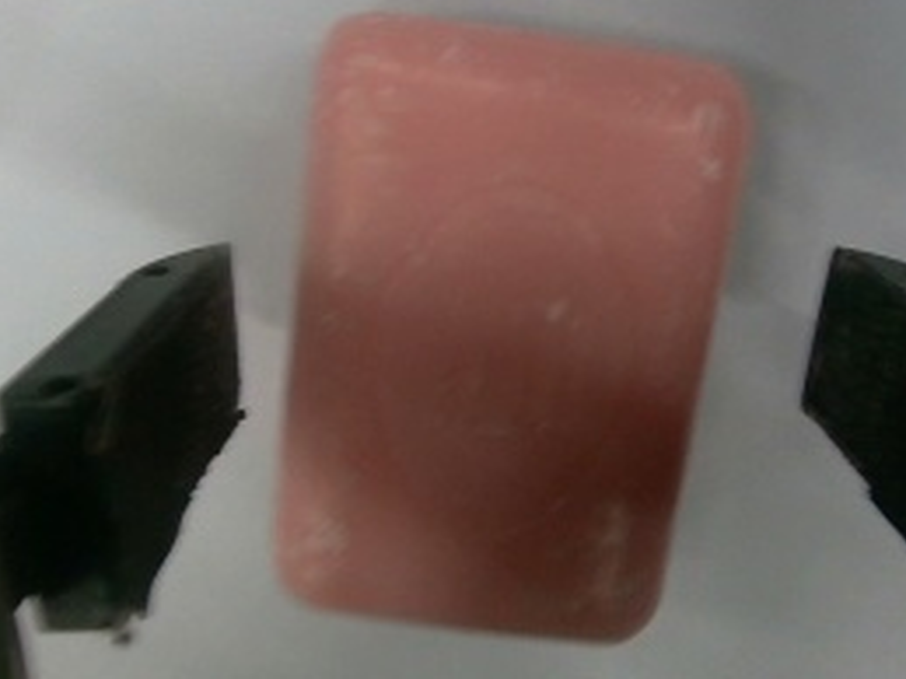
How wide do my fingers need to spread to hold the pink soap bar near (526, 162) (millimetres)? The pink soap bar near (526, 162): about 50 mm.
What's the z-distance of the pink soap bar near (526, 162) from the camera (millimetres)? Estimated at 88 mm.
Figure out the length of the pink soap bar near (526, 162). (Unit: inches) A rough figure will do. Best guess, 3 in.
